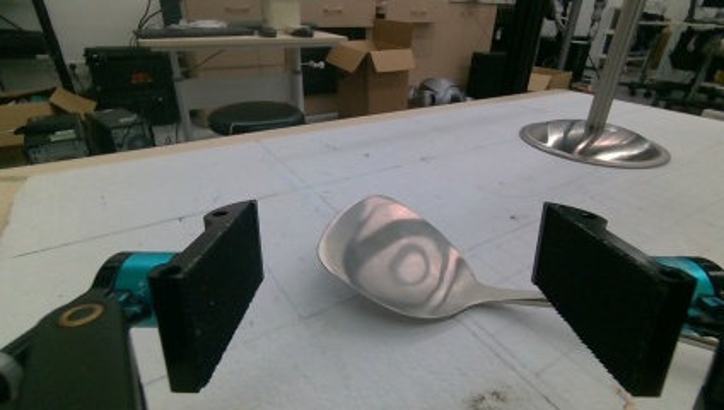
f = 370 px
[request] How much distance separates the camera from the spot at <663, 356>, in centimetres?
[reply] I'd estimate 6.6 cm.
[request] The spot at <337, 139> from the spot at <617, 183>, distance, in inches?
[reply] It's about 10.6 in.
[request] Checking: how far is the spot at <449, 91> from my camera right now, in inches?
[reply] 98.0 in or so.
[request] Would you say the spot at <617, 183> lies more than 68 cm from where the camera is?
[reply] No.
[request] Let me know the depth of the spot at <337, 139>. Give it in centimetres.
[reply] About 40.3 cm.
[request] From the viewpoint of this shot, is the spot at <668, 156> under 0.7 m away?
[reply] Yes.
